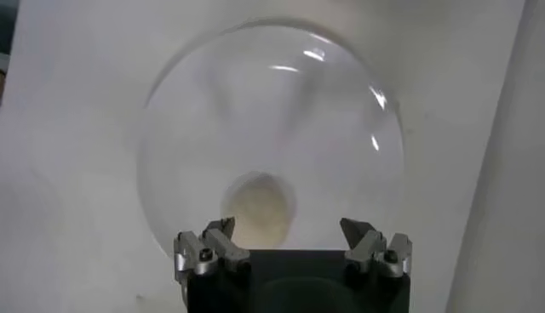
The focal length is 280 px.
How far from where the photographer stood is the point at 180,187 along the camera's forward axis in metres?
0.327

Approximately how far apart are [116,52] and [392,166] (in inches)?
13.97

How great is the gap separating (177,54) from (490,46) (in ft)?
1.353

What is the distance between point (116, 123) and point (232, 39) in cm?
16.1

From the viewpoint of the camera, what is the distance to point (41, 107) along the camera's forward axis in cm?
30.4

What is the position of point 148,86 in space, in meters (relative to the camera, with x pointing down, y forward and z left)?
(-0.084, 0.320, 0.145)

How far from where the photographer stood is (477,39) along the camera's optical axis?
38.0 centimetres

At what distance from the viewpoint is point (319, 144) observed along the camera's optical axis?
0.352 meters

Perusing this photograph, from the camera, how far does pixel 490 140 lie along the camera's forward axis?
39.5 cm

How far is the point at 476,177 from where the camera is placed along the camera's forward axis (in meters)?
0.397

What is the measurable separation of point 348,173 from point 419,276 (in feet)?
0.610

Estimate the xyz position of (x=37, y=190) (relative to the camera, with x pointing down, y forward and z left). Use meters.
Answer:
(0.033, 0.309, 0.263)

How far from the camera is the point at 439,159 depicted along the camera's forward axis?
0.386 m

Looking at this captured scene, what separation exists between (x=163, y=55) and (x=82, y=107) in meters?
0.107

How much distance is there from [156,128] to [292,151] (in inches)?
6.25

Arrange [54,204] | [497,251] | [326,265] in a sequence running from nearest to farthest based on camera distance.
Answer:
[326,265] < [54,204] < [497,251]

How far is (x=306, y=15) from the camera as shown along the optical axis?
1.124 feet

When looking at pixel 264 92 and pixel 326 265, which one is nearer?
pixel 326 265

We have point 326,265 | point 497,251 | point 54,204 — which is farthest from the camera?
point 497,251

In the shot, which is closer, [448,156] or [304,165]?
[304,165]

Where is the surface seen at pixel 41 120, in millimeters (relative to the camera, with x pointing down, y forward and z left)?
(-43, 305, 256)

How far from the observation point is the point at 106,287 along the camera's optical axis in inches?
12.91
